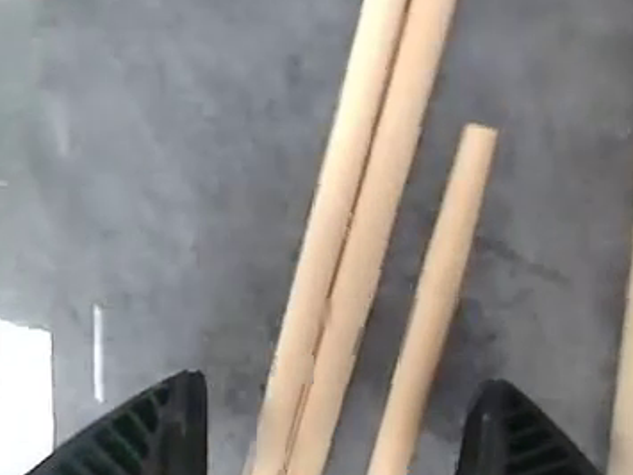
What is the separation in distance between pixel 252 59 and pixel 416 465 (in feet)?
0.21

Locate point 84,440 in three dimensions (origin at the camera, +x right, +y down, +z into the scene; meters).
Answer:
(-0.030, 0.026, 0.102)

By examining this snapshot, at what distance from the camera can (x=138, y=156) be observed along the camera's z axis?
0.12 metres

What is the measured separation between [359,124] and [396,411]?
0.04 meters

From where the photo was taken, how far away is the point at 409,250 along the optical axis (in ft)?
0.39

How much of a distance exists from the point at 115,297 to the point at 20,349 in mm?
17

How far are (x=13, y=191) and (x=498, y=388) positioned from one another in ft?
0.25

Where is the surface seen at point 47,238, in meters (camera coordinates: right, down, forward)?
(-0.040, 0.000, 0.118)

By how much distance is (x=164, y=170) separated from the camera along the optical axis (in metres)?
0.12

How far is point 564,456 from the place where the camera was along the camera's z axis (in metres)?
0.10

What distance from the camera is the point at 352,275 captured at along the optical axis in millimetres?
118

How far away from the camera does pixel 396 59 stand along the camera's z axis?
113 millimetres

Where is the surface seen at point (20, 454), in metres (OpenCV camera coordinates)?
(-0.047, 0.034, 0.123)

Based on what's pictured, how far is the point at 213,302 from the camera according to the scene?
0.12 m

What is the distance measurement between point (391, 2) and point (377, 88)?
0.01m

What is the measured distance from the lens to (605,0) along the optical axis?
11.2cm

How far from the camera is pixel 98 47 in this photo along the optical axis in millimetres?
113

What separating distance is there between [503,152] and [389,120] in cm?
1.7
